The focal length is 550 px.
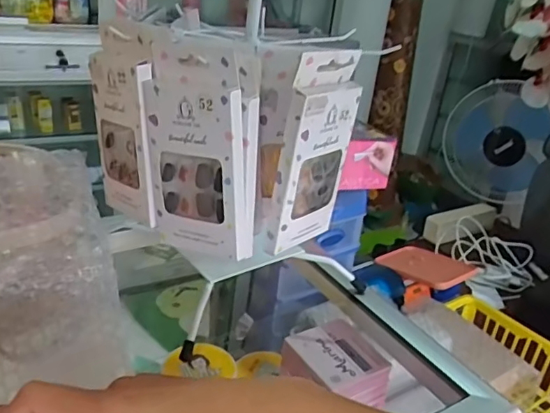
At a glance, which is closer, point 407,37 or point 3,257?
point 3,257

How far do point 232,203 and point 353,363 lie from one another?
23.2 centimetres

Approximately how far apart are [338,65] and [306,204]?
10.2 centimetres

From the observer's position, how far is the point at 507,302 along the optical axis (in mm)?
961

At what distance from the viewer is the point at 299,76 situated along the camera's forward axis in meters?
0.35

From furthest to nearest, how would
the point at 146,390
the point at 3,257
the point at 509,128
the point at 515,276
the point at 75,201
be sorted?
1. the point at 509,128
2. the point at 515,276
3. the point at 75,201
4. the point at 3,257
5. the point at 146,390

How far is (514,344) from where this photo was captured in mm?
809

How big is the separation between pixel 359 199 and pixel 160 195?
374 millimetres

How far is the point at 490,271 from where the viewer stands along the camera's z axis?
1031 mm

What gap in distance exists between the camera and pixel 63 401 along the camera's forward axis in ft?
0.85

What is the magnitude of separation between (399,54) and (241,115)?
230.9cm

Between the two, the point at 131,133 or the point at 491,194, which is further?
the point at 491,194

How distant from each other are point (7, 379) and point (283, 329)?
1.080ft

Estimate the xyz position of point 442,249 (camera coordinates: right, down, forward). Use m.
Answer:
(0.341, 0.087, 1.114)

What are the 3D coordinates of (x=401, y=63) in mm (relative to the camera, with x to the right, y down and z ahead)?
(579, -656, 2499)

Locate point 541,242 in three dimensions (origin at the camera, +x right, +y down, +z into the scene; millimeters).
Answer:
(522, 70, 1071)

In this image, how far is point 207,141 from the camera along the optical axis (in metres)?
0.35

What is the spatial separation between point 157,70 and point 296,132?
0.343 ft

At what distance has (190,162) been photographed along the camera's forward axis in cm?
37.5

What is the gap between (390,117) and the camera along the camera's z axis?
2565mm

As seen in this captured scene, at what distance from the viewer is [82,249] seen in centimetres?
38.7

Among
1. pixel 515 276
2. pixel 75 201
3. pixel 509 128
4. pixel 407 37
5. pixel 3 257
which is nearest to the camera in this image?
pixel 3 257

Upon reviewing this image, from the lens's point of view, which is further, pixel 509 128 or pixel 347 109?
pixel 509 128
